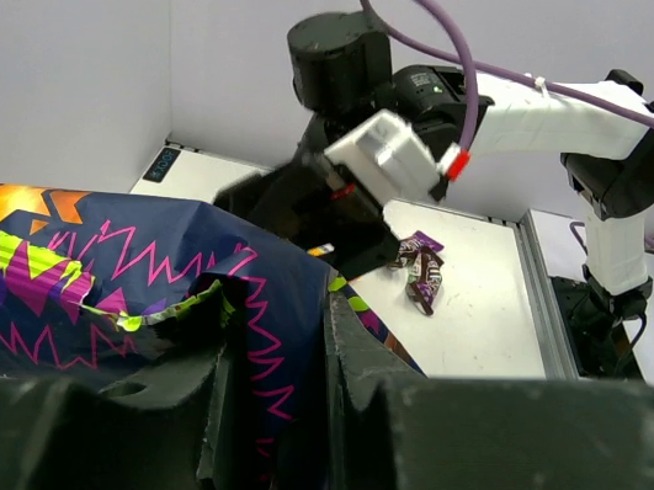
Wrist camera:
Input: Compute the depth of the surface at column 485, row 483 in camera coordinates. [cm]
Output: 3.0 cm
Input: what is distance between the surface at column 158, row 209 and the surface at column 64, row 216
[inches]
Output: 0.8 in
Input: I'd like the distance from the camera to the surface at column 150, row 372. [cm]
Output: 8.2 cm
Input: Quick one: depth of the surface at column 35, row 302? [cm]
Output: 9.4 cm
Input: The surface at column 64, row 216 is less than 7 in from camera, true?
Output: yes
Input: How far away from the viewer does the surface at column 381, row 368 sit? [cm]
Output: 8.5 cm
